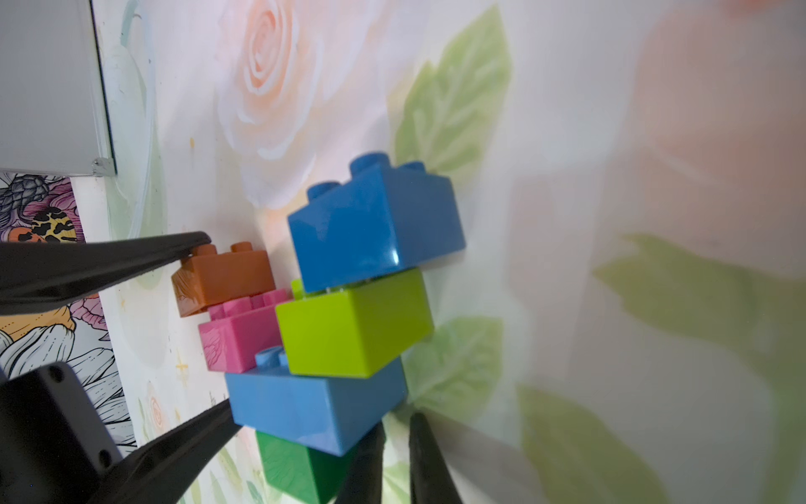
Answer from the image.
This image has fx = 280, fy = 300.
### How close are the fingertips to the pink brick near (242, 329), distance-wise, in millimeters? Just the number.
69

### The gripper must shift which way to line up with the lime brick near (348, 329), left or right?
left

### Estimate the vertical offset, in the gripper's frame, from the end-effector axis to the lime brick near (348, 329). Report lengths in millimeters. Just the number. Count down as positive.
-40

